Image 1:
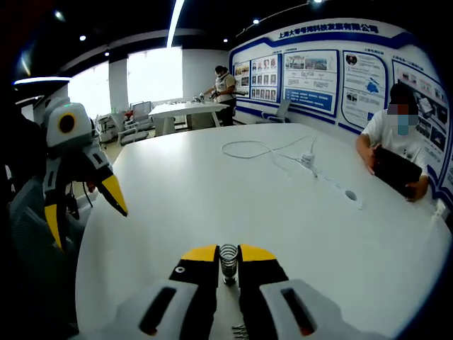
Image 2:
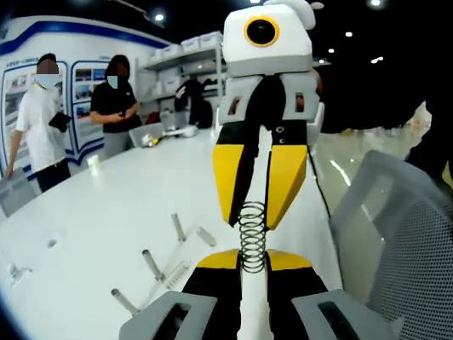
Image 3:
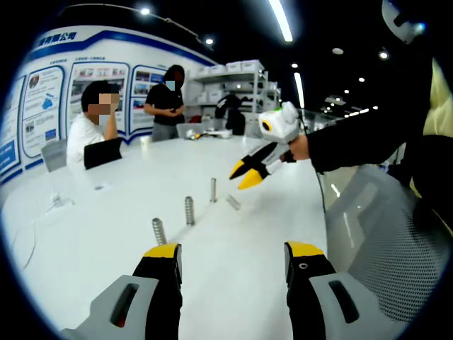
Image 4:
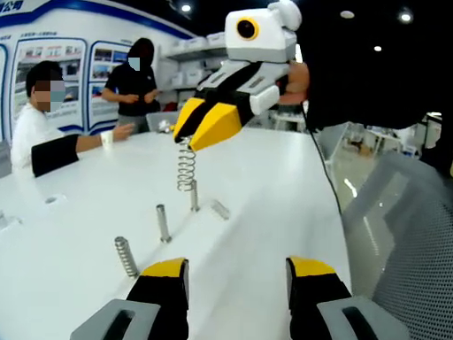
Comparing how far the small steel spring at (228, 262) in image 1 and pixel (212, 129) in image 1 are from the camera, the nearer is the small steel spring at (228, 262) in image 1.
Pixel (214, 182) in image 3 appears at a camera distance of 0.33 meters.
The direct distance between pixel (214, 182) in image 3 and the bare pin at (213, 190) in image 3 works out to 0.02 meters.
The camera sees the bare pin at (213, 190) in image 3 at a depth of 0.34 meters.
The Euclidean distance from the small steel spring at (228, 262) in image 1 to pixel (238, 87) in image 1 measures 4.58 meters.
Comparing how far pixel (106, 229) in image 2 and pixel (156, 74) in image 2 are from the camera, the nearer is pixel (106, 229) in image 2.
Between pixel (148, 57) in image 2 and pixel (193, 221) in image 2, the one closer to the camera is pixel (193, 221) in image 2.
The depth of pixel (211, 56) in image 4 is 2.60 meters.
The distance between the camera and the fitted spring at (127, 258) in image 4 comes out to 0.17 meters.
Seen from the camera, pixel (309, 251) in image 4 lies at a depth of 0.23 meters.
